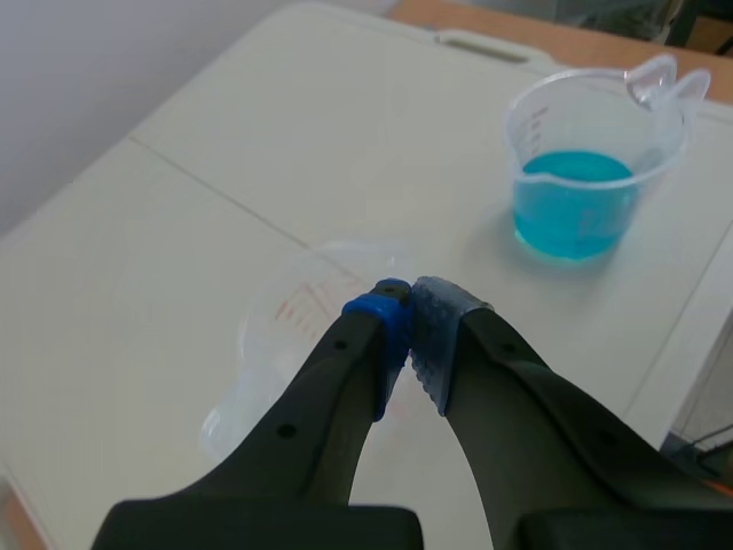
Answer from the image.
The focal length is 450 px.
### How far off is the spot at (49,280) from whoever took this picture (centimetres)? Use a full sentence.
Relative to the camera, the spot at (49,280) sits at a depth of 39.6cm.

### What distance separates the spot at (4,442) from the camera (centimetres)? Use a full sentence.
The depth of the spot at (4,442) is 31.9cm.

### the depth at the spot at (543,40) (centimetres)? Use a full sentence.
The camera is separated from the spot at (543,40) by 76.2cm.

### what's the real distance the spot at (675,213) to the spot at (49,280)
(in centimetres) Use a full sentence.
The real-world distance between the spot at (675,213) and the spot at (49,280) is approximately 50.2cm.

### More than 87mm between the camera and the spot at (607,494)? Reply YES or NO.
NO

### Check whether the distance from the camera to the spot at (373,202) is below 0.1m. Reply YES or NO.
NO

